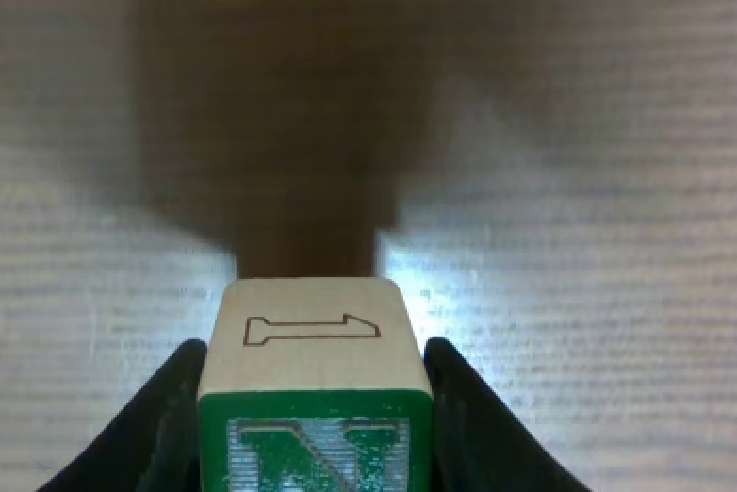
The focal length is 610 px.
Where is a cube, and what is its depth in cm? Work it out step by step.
Position in the image: (313, 383)
Endpoints: (198, 389), (428, 389)
Size in pixels = 428 - 198 = 230 px
True size ≈ 2.8 cm
Distance = focal length * true size / size in pixels = 610 * 2.8 / 230 = 7.4 cm
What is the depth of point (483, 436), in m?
0.066
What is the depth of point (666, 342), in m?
0.123
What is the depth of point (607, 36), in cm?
10.7
